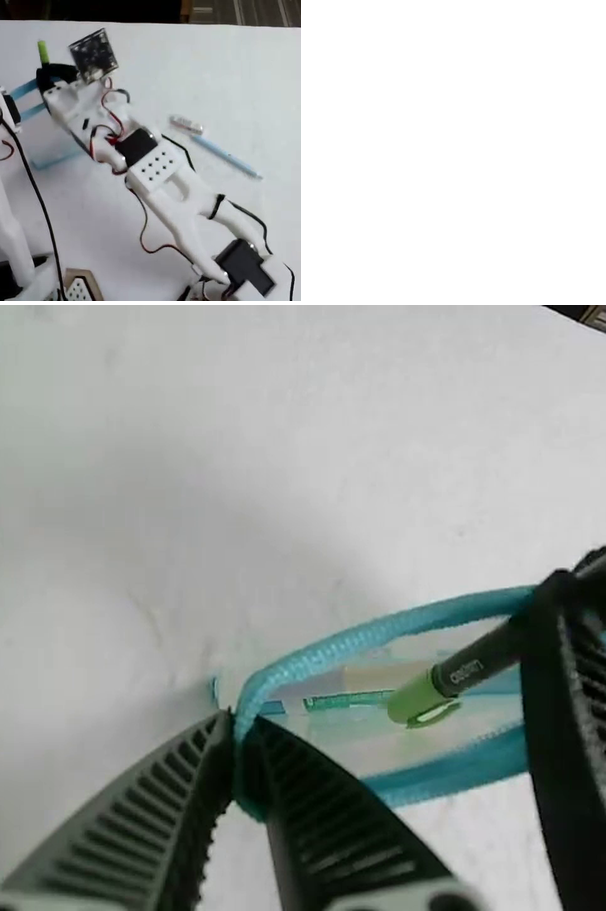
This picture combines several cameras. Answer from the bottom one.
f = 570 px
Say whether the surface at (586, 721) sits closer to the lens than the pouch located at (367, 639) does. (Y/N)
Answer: Y
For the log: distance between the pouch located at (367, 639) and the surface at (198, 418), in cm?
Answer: 23.4 cm
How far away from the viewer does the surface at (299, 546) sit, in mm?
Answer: 323 mm
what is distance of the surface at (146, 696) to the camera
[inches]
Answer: 11.9 in
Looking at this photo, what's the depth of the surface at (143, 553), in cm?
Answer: 31.3 cm
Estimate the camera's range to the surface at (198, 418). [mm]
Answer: 327 mm
